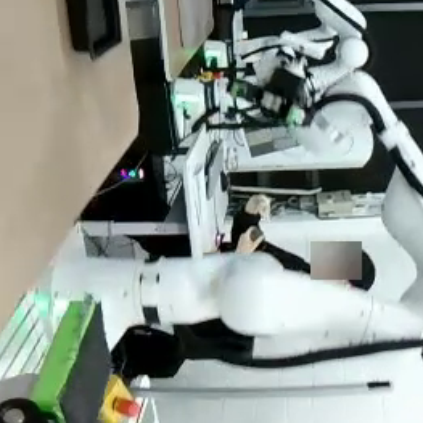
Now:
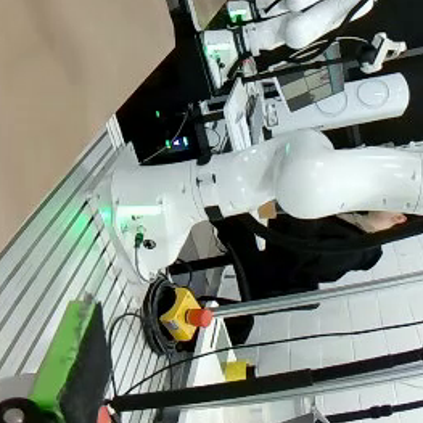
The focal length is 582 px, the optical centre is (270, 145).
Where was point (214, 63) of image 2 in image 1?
[180, 114]
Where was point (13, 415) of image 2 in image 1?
on the gripper
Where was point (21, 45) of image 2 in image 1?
out of view
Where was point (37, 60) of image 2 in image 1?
out of view
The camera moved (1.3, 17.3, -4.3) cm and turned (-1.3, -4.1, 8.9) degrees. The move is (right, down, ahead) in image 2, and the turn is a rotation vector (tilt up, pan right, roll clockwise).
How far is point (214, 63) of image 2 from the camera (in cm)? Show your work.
Same point in image 1: (180, 114)
Lens distortion: small
With the camera's turn undone = (180, 114) rotated by (1.3, 4.1, -8.9) degrees = (217, 112)
Parallax in y = 112 - 63 = 49 px
Pixels from centre = 112 - 145 = -33 px
Depth = (focal length * move down - pixels from centre * move ahead) / parallax = (582 * 17.3 - (-33) * (-4.3)) / 49 = (10068.6 - 141.9) / 49 = 9926.7 / 49 = 202.6 cm
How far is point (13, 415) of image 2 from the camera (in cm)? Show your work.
Same point in image 1: it moves with the camera, so can't triangulate
Estimated depth ≈ 9.2 cm
